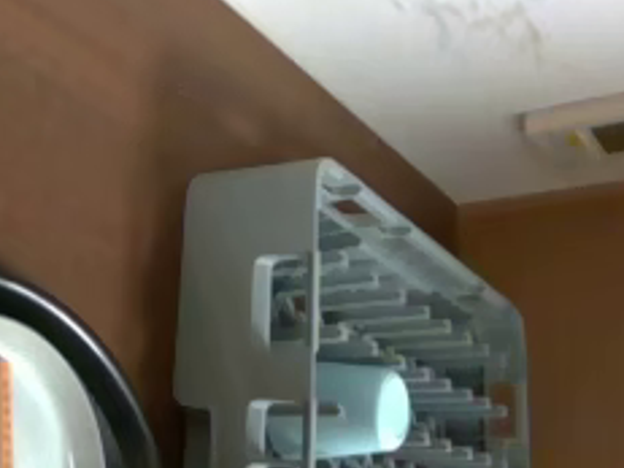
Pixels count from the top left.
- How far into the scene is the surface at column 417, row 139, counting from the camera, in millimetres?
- It's roughly 990 mm from the lens.
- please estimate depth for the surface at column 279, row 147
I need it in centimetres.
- Its depth is about 77.8 cm.
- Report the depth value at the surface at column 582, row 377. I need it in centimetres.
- It's roughly 106.5 cm from the lens.
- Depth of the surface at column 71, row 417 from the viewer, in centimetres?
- Depth: 47.6 cm.
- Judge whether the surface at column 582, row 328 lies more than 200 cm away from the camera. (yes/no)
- no
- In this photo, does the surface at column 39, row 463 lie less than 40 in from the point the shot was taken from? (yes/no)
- yes
